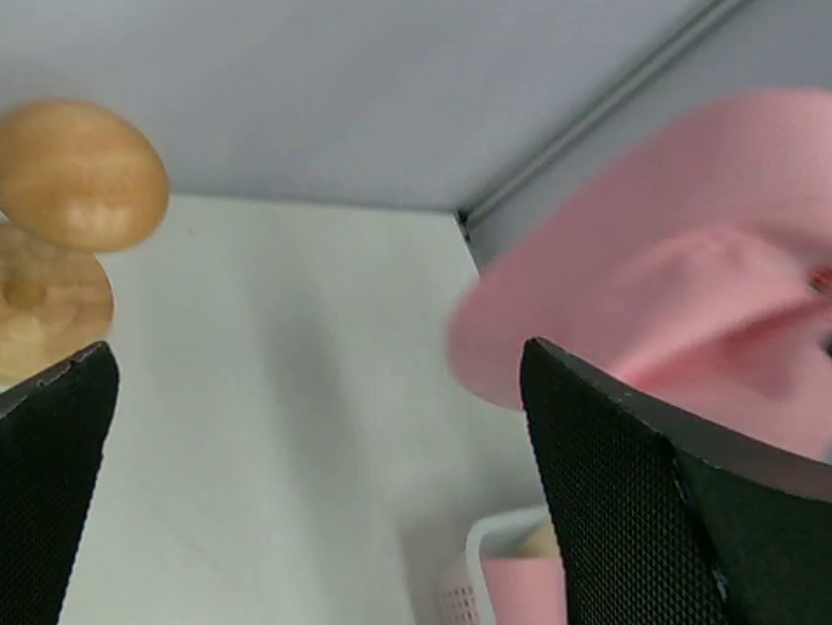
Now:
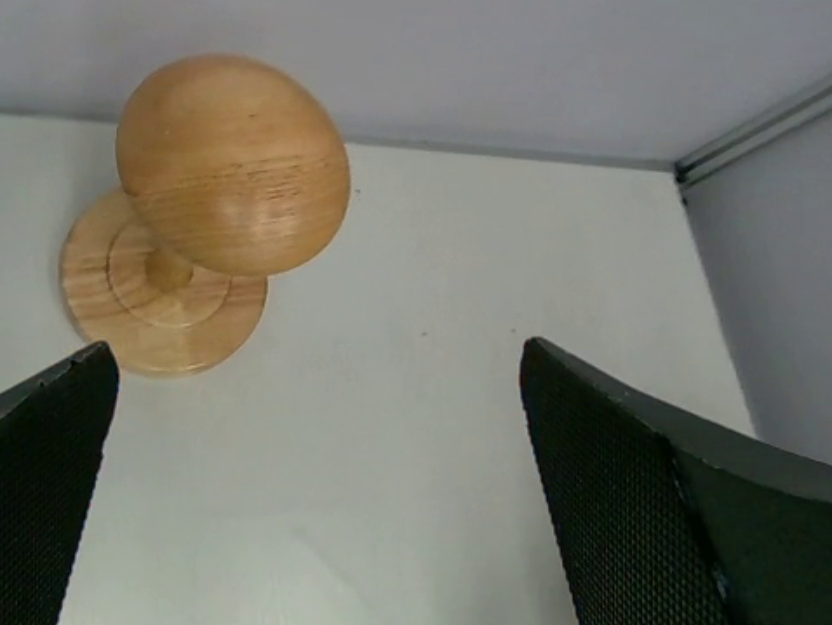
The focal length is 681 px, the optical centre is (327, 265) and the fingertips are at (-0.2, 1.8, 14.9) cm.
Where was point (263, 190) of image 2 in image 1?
[100, 188]
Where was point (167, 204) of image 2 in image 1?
[26, 198]
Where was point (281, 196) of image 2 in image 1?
[114, 193]
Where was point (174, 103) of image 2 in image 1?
[25, 130]
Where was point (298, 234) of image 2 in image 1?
[129, 221]
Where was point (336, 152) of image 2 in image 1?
[155, 164]
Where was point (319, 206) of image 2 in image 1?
[144, 200]
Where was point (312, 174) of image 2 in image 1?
[137, 177]
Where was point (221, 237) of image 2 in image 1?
[67, 223]
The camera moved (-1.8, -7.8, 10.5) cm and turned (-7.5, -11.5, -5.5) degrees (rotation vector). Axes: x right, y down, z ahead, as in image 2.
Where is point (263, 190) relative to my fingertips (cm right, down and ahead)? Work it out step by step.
In image 1: (100, 188)
Lens distortion: small
Corrected for the turn = (100, 188) rotated by (7.5, 11.5, 5.5) degrees = (253, 86)
Disparity in y = 86 - 190 = -104 px
Pixels from centre = 86 - 265 = -179 px
Depth = (focal length * move down - pixels from centre * move ahead) / disparity = (681 * (-7.8) - (-179) * 10.5) / (-104) = (-5311.8 - (-1879.5)) / (-104) = -3432.3 / (-104) = 33.0 cm
Right of the camera = (x - centre x) * depth / focal length = (263 - 327) * 33.0 / 681 = -3.1 cm
Down from the camera = (y - centre y) * depth / focal length = (190 - 265) * 33.0 / 681 = -3.6 cm
Offset = (right, down, depth) - fingertips = (-3.1, -3.6, 33.0) - (-0.2, 1.8, 14.9) = (-2.9, -5.4, 18.1) cm
Is that point where the fingertips would close? no
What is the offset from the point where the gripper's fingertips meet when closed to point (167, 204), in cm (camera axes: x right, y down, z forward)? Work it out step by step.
In image 1: (26, 198)
Lens distortion: small
Corrected for the turn = (26, 198) rotated by (7.5, 11.5, 5.5) degrees = (184, 92)
Disparity in y = 92 - 204 = -112 px
Pixels from centre = 92 - 265 = -173 px
Depth = (focal length * move down - pixels from centre * move ahead) / disparity = (681 * (-7.8) - (-173) * 10.5) / (-112) = (-5311.8 - (-1816.5)) / (-112) = -3495.3 / (-112) = 31.2 cm
Right of the camera = (x - centre x) * depth / focal length = (167 - 327) * 31.2 / 681 = -7.3 cm
Down from the camera = (y - centre y) * depth / focal length = (204 - 265) * 31.2 / 681 = -2.8 cm
Offset = (right, down, depth) - fingertips = (-7.3, -2.8, 31.2) - (-0.2, 1.8, 14.9) = (-7.1, -4.6, 16.3) cm
Is that point where the fingertips would close? no
